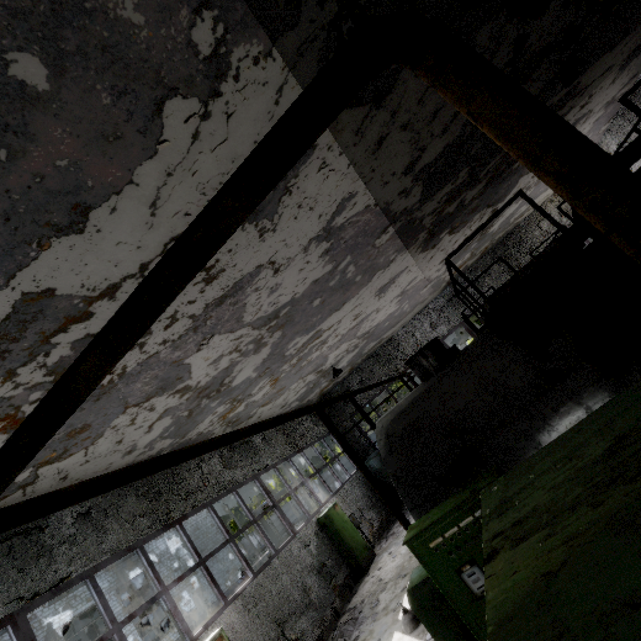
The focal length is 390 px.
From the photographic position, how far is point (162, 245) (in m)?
4.87

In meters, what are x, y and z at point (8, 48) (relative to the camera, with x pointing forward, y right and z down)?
(2.62, -2.01, -1.74)

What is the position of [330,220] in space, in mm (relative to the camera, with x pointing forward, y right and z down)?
(7112, 187, -1779)

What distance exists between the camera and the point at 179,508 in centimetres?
1046

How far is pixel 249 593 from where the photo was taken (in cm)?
1013

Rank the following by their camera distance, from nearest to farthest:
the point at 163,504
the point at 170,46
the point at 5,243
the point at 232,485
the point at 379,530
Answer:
the point at 170,46
the point at 5,243
the point at 163,504
the point at 232,485
the point at 379,530

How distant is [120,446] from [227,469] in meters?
4.87

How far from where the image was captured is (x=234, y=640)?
29.3ft

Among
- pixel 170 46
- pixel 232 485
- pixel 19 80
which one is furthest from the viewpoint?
pixel 232 485

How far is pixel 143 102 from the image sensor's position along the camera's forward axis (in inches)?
135

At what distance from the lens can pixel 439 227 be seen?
38.3 feet

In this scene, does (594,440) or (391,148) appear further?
(391,148)

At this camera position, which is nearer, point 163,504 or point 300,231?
point 300,231

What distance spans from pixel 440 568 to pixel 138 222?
5.07 m

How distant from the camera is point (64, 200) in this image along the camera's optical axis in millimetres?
3630

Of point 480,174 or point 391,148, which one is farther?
point 480,174

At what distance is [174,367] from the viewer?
7598 mm

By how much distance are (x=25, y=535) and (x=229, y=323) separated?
565 centimetres

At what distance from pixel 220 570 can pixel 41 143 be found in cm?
4423

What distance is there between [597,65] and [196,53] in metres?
10.8

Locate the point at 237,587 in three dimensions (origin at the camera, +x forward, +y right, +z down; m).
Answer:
(32.72, -7.09, 22.78)

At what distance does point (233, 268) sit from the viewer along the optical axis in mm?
6267

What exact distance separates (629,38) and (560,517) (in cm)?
1303
